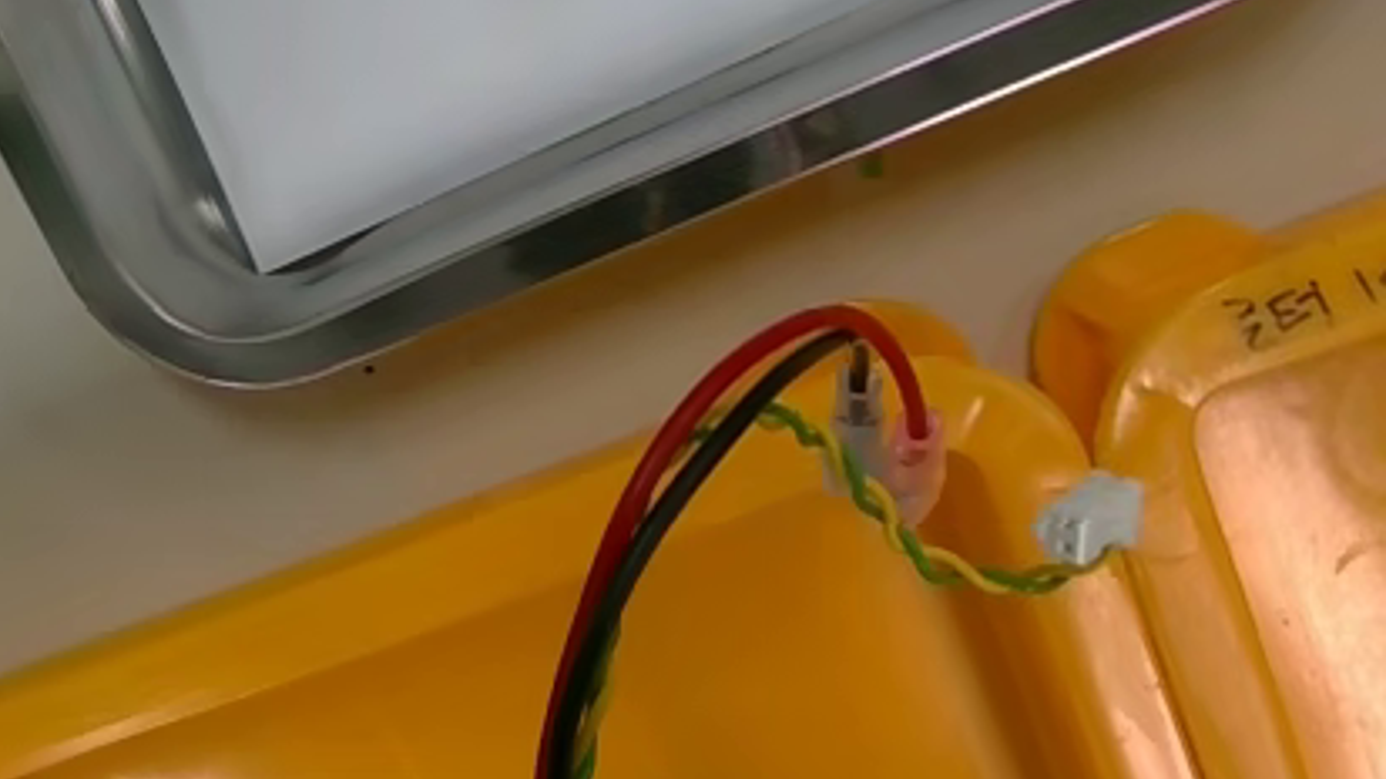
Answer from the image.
Q: How far is the small white plug at <1102, 515> from me, looking through this camera? Reply in plain English.
A: Relative to the camera, the small white plug at <1102, 515> sits at a depth of 19.5 cm.
Q: Okay, and how long is the small white plug at <1102, 515>? Reply in plain English.
A: Taking its longest dimension, the small white plug at <1102, 515> measures about 1.7 cm.
